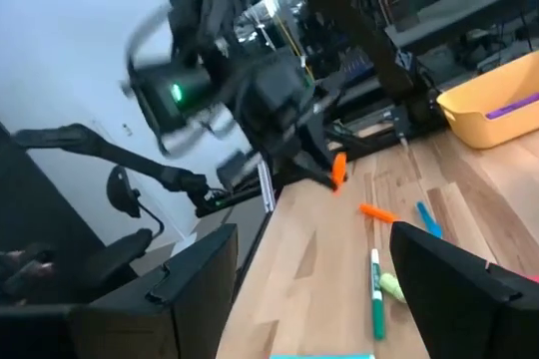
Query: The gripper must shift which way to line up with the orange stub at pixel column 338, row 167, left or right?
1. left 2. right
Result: 2. right
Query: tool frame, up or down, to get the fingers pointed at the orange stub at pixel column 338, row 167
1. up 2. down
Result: 2. down
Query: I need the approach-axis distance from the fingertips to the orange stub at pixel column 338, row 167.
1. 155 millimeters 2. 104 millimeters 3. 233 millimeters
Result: 3. 233 millimeters
